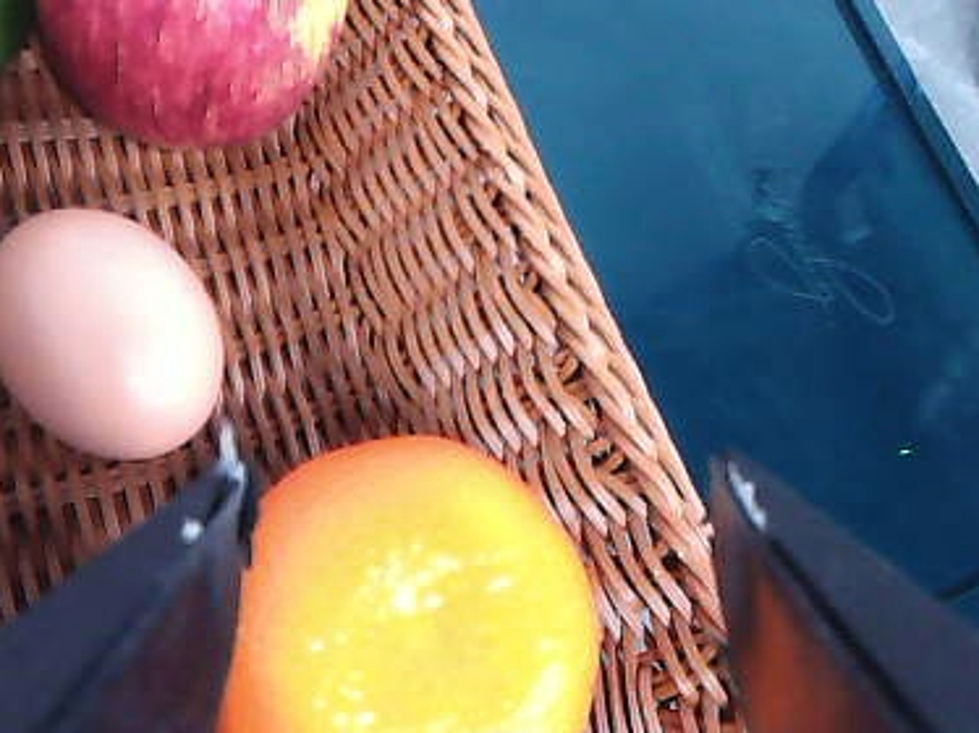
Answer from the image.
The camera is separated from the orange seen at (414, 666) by 21.2 cm.
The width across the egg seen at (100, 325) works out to 5.7 cm.
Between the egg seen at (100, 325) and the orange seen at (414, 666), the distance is 9.2 cm.
